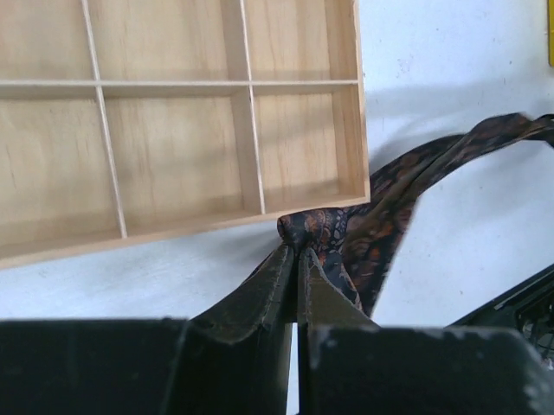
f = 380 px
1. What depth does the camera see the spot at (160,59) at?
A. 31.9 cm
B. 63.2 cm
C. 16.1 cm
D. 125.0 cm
A
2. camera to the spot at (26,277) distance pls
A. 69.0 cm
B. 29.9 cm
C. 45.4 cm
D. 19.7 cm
B
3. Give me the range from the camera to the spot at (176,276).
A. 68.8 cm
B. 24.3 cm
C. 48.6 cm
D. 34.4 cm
D
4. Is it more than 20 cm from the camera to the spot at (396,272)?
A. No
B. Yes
B
